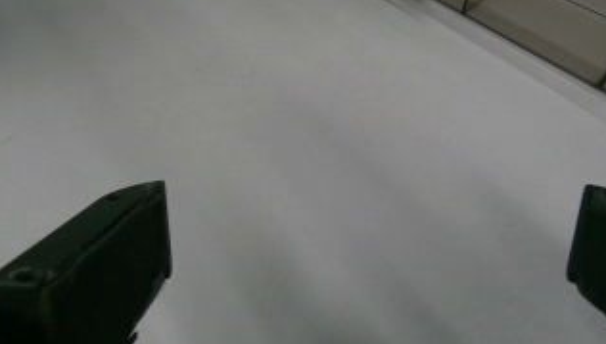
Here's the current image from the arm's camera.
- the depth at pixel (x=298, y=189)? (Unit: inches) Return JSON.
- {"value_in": 7}
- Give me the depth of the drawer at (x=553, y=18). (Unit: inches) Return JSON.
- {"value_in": 8}
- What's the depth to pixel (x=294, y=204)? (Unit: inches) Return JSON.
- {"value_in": 6}
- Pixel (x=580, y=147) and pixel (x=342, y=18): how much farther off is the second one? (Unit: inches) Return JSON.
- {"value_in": 2}
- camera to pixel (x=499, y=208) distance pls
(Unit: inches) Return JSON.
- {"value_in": 6}
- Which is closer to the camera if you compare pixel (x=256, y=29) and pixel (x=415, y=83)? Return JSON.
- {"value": "pixel (x=415, y=83)"}
